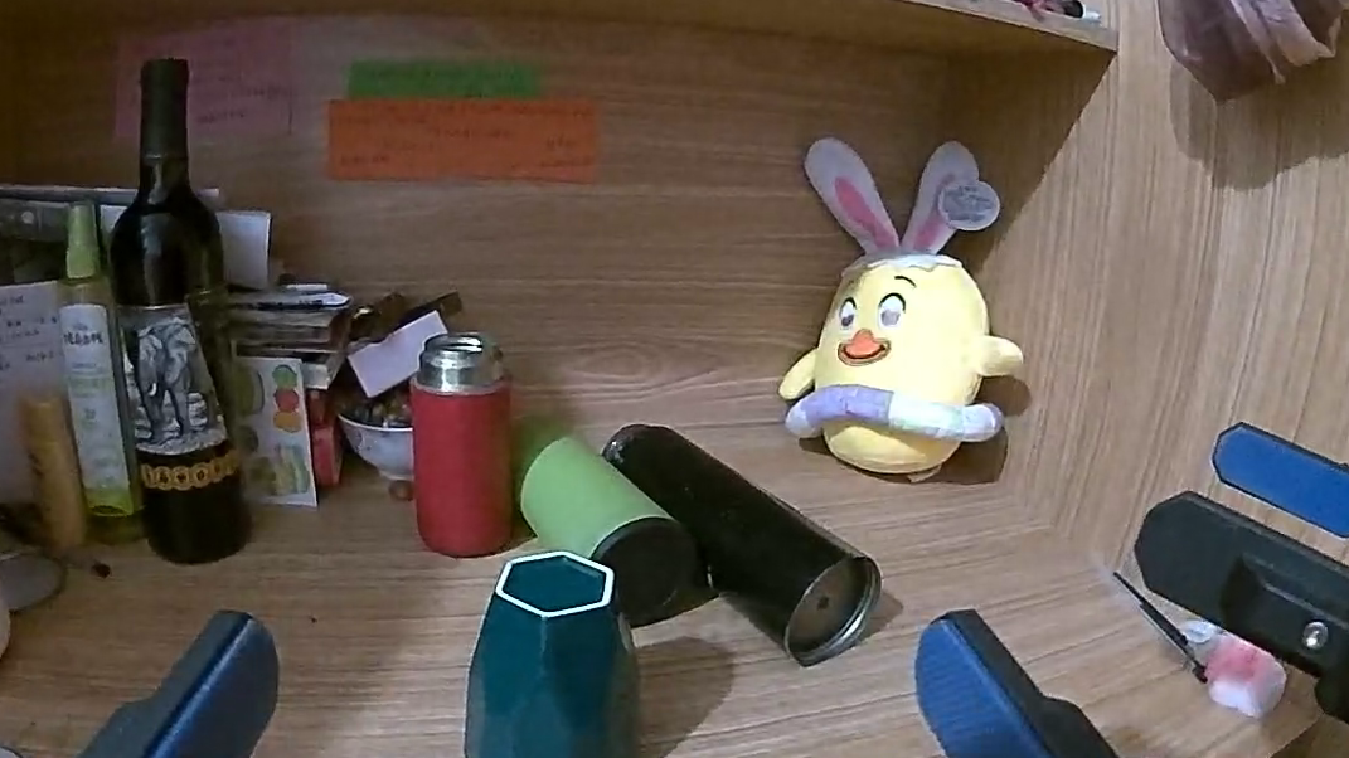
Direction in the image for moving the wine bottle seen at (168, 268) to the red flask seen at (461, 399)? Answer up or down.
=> down
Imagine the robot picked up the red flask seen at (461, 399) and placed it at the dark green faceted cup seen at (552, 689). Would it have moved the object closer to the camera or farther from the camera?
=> closer
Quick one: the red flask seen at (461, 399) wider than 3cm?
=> yes
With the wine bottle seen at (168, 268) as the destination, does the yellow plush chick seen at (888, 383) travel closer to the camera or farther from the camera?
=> closer
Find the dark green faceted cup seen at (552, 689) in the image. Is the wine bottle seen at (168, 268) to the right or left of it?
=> left
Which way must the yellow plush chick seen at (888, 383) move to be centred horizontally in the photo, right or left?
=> left
